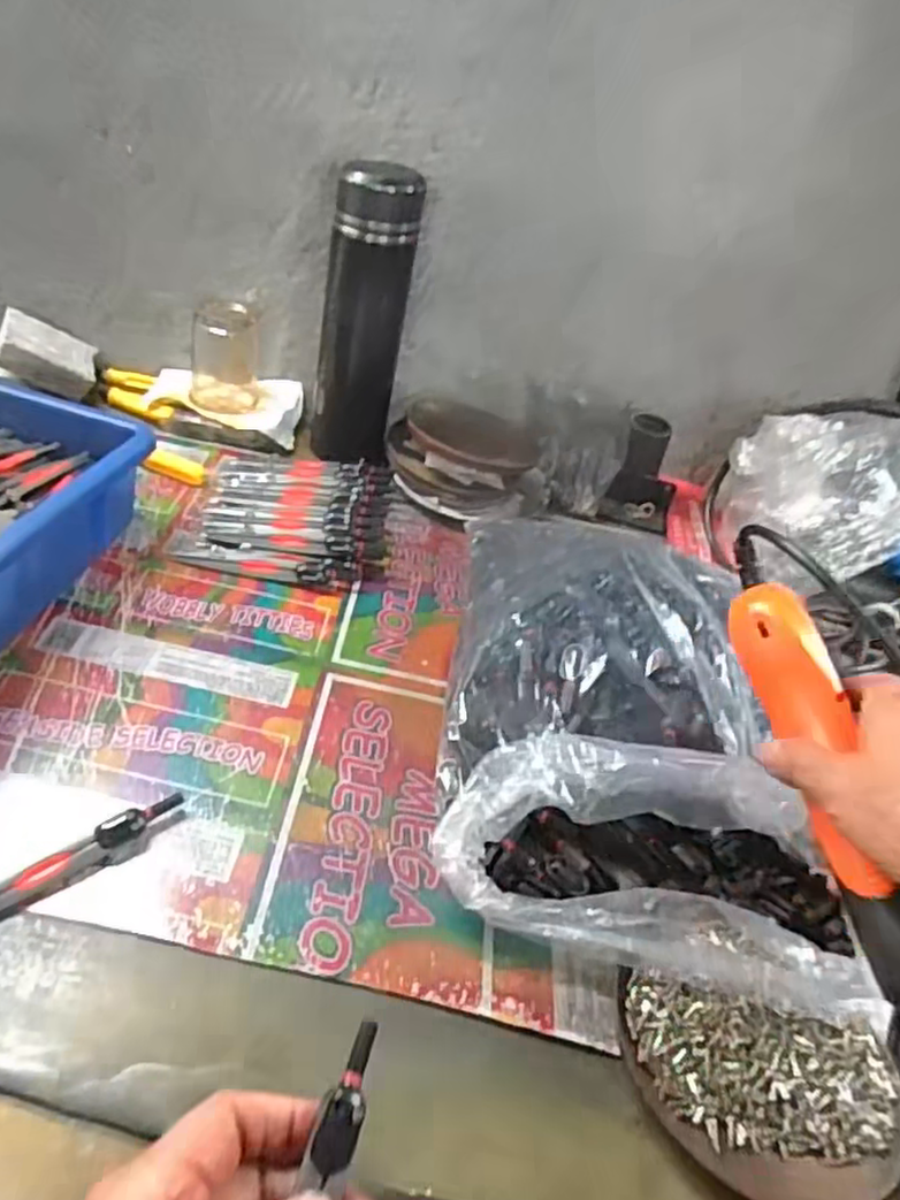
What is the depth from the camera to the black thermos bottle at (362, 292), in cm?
60.8
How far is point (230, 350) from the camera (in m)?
0.645
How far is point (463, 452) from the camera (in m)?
0.626
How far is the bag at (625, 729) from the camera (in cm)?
43.5
